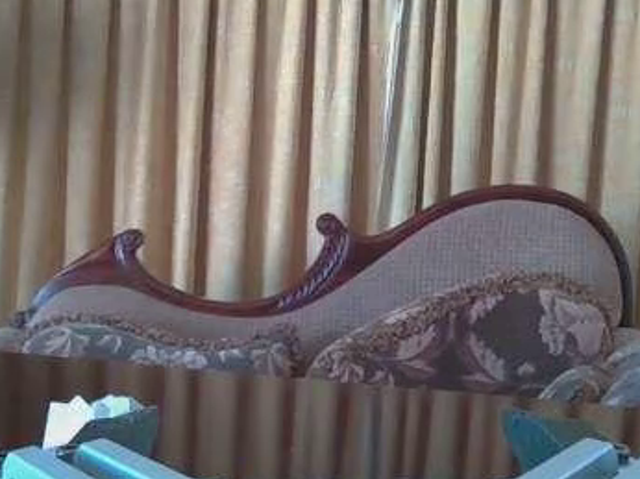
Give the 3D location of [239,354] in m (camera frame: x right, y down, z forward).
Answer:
(-0.199, 0.284, 1.784)

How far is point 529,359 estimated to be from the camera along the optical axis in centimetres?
165.7

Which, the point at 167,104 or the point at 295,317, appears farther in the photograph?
the point at 167,104

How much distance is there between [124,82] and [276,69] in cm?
54.8

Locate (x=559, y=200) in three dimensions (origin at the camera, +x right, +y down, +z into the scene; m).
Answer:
(0.634, -0.103, 1.938)

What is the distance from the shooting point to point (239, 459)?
54.9 cm

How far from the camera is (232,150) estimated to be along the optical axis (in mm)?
2527

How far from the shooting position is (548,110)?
2.498 metres

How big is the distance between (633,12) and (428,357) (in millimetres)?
1508

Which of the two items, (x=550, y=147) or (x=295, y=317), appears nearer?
(x=295, y=317)

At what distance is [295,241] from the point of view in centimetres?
254.9

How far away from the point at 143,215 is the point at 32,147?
1.614ft

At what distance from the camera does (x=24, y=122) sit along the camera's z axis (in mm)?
2600

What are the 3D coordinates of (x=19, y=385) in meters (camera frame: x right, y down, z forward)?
(-0.301, 0.147, 0.711)

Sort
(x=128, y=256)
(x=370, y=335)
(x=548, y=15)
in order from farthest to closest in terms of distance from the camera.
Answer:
(x=548, y=15) > (x=128, y=256) > (x=370, y=335)

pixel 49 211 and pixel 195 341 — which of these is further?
pixel 49 211

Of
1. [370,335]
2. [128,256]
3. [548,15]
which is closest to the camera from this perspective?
[370,335]

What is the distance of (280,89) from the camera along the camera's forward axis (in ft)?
8.258

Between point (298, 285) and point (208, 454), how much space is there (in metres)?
1.462

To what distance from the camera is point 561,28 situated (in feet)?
8.148

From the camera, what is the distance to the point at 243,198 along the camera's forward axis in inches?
99.67

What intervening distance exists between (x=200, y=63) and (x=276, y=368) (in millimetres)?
1244

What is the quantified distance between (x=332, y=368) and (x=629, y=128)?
4.695 feet
